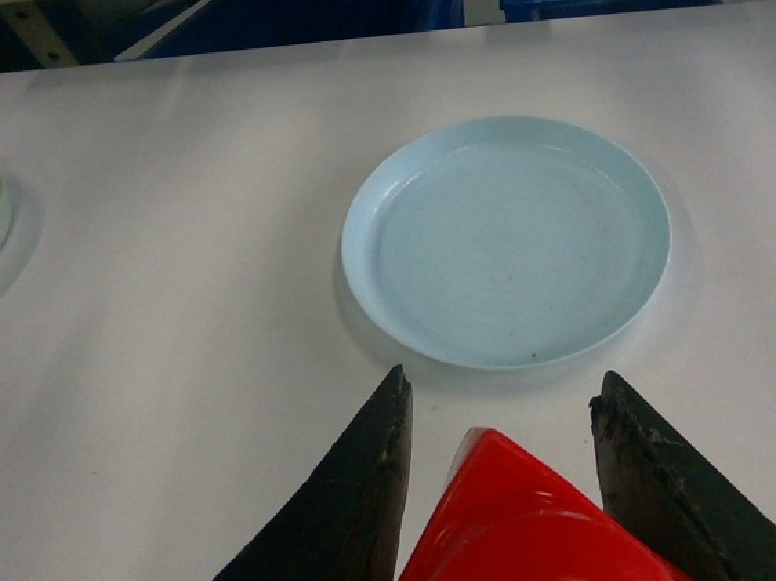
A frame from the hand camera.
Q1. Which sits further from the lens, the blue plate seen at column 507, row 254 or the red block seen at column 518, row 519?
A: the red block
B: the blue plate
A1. B

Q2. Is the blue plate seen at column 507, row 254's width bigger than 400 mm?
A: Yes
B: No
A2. B

